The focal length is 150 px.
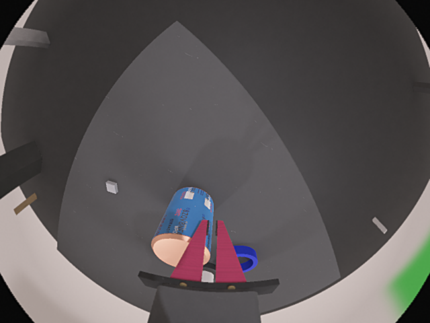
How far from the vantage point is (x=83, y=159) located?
236 millimetres

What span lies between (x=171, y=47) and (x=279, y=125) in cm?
79.9

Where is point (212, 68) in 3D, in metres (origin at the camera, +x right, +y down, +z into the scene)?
(-0.003, -0.126, 0.179)

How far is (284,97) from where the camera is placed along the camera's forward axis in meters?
0.763

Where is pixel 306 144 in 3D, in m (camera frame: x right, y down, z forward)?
(0.600, -0.112, 0.854)

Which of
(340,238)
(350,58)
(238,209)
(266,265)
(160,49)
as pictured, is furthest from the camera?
(340,238)

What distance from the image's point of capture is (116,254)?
0.354 metres

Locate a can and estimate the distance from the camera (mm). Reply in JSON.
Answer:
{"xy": [183, 225], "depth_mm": 158}

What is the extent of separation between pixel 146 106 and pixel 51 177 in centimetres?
216.7

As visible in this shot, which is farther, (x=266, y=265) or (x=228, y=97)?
(x=266, y=265)

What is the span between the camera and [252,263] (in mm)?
289

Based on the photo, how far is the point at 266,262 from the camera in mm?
321

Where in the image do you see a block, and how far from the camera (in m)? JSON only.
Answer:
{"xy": [112, 187], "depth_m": 0.241}

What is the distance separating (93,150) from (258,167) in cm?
30.8

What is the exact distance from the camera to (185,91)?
0.629 ft

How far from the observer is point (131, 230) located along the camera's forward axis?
296 millimetres

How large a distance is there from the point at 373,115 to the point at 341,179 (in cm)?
64.9

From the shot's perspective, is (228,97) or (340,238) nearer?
(228,97)

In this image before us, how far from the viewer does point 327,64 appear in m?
0.652
